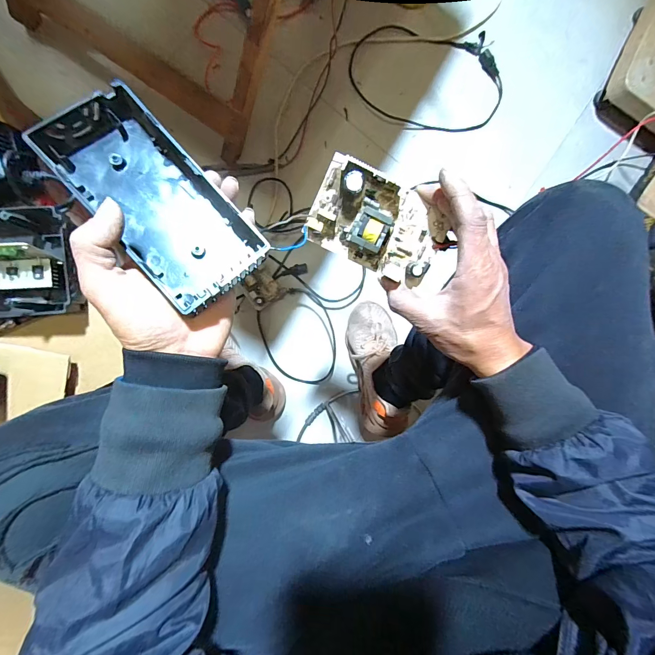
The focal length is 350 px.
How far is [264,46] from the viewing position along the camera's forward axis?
554 mm

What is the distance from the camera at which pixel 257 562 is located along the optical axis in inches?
12.52

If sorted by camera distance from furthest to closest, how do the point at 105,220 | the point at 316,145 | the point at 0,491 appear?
the point at 316,145, the point at 0,491, the point at 105,220

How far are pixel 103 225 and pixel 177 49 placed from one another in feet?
2.432

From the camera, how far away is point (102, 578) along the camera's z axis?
0.218m

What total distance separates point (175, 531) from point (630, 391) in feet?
1.369

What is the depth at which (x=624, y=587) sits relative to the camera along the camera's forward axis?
23.7cm

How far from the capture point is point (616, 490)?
0.885 feet

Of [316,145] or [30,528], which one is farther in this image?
[316,145]

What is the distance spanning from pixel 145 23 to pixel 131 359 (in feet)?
2.608

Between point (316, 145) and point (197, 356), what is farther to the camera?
point (316, 145)

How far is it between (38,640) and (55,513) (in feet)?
0.254

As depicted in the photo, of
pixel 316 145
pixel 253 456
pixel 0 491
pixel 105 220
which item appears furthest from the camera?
pixel 316 145

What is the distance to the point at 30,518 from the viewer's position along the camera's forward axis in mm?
257

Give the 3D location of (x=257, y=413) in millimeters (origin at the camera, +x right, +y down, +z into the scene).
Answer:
(-137, 168, 681)

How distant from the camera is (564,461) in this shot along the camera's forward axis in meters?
0.271

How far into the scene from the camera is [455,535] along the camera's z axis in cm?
32.4

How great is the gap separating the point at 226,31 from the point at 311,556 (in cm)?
96.1

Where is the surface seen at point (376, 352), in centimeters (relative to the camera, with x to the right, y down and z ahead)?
(9.5, 4.9, 67.9)

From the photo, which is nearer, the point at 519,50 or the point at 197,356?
the point at 197,356

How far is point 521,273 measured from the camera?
0.364 m

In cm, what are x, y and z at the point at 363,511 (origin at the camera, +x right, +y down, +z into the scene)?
(3.5, 17.9, 33.9)

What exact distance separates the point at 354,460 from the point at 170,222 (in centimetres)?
28.0
